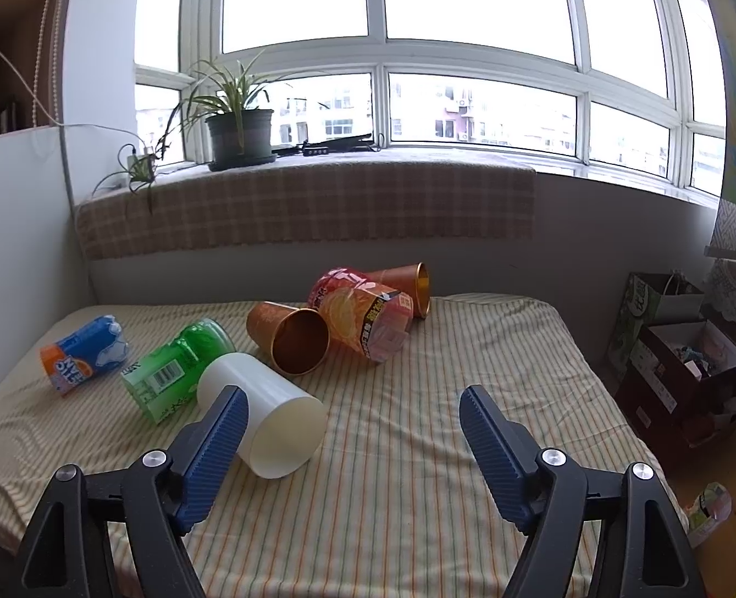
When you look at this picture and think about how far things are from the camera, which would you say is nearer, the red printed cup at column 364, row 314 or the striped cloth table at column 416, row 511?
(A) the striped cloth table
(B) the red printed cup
A
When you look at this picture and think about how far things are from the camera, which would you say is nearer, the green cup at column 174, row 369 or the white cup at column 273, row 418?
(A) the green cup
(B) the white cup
B
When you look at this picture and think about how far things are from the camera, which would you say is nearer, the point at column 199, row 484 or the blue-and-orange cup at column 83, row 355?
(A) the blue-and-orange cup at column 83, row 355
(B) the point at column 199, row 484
B
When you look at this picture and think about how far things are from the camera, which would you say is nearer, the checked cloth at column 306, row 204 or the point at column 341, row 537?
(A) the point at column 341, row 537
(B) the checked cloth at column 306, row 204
A
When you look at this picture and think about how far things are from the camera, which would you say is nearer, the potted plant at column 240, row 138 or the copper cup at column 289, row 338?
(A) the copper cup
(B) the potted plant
A
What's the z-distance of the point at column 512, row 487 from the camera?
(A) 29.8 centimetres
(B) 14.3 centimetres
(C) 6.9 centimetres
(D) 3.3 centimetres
C
